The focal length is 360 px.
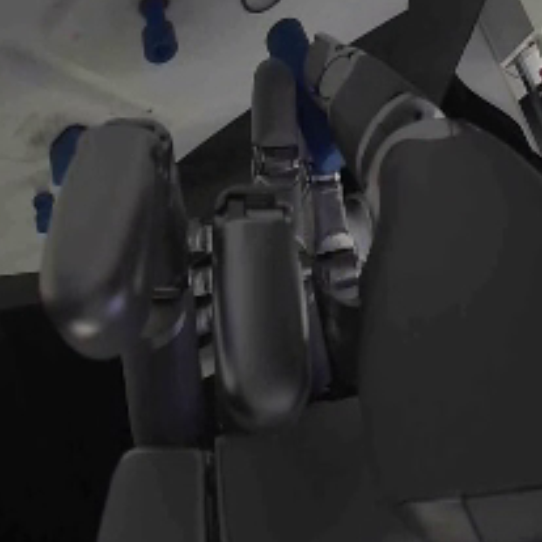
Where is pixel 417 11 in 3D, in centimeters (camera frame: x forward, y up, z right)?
(22.6, 16.3, 10.7)

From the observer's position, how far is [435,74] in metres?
0.380

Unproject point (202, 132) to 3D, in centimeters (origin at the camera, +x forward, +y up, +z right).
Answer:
(25.9, 8.0, -5.4)

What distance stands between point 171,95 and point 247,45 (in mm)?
50

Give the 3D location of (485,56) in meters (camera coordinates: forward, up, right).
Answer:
(1.239, 0.771, 0.935)

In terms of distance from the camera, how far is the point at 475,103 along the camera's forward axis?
116.0cm

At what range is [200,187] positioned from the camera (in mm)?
368

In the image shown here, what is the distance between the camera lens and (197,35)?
157 mm

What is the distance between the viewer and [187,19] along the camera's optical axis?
0.473ft

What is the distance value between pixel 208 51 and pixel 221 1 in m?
0.032

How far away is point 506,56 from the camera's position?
1168 mm

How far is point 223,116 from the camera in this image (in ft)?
0.827

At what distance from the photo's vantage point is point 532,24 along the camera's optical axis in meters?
0.990

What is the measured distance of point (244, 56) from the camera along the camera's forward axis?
0.191 meters
